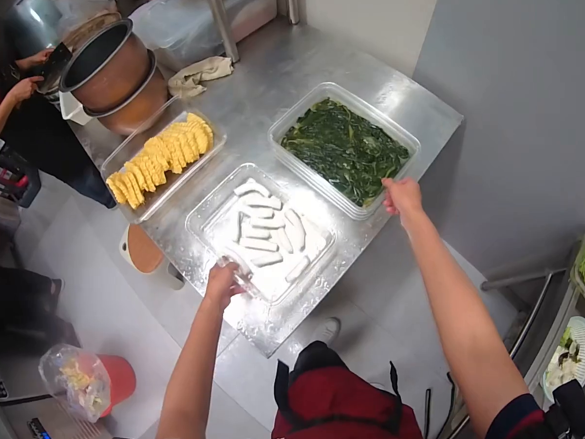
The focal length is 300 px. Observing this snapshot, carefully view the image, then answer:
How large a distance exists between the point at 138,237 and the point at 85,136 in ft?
1.77

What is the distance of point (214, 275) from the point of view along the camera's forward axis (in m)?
0.52

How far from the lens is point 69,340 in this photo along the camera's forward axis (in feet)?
3.99

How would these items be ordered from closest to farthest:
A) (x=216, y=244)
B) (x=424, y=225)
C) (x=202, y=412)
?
(x=202, y=412), (x=424, y=225), (x=216, y=244)

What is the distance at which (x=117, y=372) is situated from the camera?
44.46 inches

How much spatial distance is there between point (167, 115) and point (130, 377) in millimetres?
1255

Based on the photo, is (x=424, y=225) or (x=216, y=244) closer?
(x=424, y=225)

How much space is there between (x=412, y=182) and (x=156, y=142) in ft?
1.92

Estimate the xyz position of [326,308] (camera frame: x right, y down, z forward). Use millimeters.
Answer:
(157, 414, 1347)

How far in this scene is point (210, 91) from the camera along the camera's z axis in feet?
2.58

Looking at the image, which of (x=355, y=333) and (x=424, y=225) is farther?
(x=355, y=333)

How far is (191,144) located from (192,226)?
205 mm

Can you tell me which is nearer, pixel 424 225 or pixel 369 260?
pixel 424 225

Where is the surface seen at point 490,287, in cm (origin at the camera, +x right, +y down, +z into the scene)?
(98.9, 33.3, 122.7)

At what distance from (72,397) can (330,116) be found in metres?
1.54

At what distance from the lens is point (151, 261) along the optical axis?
3.856 ft

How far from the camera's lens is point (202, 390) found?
1.129 feet

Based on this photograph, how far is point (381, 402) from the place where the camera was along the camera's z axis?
41.4cm

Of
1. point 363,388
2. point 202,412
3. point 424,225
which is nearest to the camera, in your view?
point 202,412

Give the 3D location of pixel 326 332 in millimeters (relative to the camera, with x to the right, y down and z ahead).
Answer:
(145, 491, 1232)

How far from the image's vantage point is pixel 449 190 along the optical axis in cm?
109.1

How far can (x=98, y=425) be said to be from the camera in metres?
1.01

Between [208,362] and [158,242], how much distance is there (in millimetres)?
370
